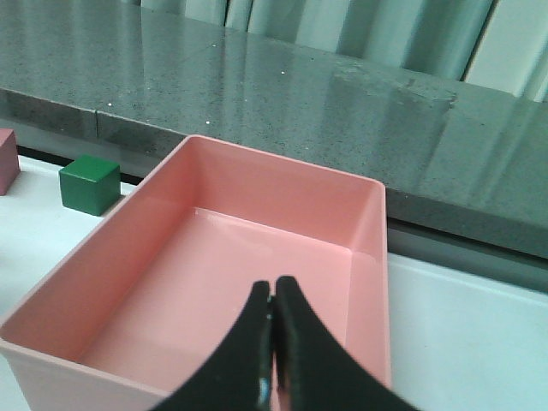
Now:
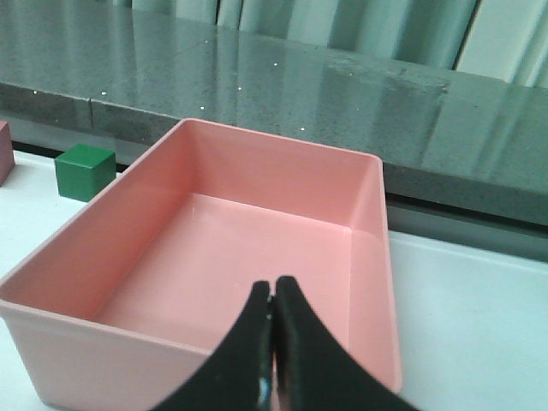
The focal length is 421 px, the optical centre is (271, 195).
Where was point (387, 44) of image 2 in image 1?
[396, 53]
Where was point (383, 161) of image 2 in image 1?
[386, 187]
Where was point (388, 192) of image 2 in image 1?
[389, 216]
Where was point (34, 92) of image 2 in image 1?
[41, 101]
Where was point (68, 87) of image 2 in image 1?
[75, 97]
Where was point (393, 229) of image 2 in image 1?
[393, 251]
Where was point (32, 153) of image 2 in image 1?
[35, 159]
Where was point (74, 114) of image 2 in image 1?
[79, 124]
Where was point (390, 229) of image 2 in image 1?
[389, 252]
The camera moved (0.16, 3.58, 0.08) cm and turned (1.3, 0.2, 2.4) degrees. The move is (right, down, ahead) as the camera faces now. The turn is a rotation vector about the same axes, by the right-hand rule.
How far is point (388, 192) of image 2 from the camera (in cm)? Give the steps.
In image 1: (389, 216)
Lens distortion: small
Without the rotation = (389, 216) rotated by (-1.3, -0.2, -2.4) degrees = (389, 221)
Disparity in y = 221 - 192 = 29 px
Pixels from centre = 221 - 195 = 26 px
Depth = (focal length · move down - pixels from centre · move ahead) / disparity = (421 · 3.58 - 26 · 0.08) / 29 = (1507.18 - 2.08) / 29 = 1505.1 / 29 = 51.9 cm
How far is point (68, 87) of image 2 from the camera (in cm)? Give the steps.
In image 1: (75, 97)
Lens distortion: small
Without the rotation = (75, 97) rotated by (-1.3, -0.2, -2.4) degrees = (70, 115)
Disparity in y = 115 - 87 = 28 px
Pixels from centre = 115 - 195 = -80 px
Depth = (focal length · move down - pixels from centre · move ahead) / disparity = (421 · 3.58 - (-80) · 0.08) / 28 = (1507.18 - (-6.4)) / 28 = 1513.58 / 28 = 54.1 cm
